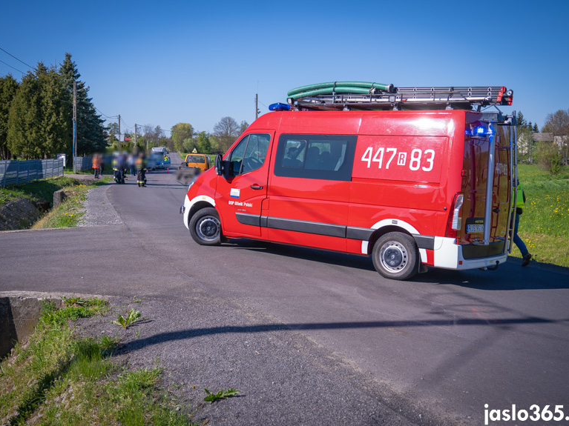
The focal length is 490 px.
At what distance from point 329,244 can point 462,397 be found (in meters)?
4.51

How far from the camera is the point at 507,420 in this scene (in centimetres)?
348

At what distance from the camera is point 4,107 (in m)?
48.8

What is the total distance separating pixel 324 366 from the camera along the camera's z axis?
4.25 metres

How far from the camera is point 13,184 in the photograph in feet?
84.0

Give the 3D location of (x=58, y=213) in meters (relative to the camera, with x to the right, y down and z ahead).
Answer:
(-7.71, 0.03, 16.66)

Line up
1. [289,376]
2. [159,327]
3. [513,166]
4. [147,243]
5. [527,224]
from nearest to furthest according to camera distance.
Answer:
[289,376]
[159,327]
[513,166]
[147,243]
[527,224]

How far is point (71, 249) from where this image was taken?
9.16m

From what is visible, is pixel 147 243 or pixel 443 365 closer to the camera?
pixel 443 365

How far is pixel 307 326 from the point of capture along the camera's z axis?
17.3 feet

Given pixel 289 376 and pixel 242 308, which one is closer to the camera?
pixel 289 376

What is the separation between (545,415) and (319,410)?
1.63m

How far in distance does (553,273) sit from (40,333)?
806 centimetres

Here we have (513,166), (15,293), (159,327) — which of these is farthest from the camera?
(513,166)

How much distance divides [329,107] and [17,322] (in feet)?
19.4

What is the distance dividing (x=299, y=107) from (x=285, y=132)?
67cm

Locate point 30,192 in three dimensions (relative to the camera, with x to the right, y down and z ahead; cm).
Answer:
(-1335, -109, 2553)

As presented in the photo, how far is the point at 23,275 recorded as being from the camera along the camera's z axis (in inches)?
278

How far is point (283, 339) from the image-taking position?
15.8ft

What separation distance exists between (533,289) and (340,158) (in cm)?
352

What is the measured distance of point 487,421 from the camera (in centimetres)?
345

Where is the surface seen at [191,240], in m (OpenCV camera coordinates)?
(-2.01, 0.59, 10.51)
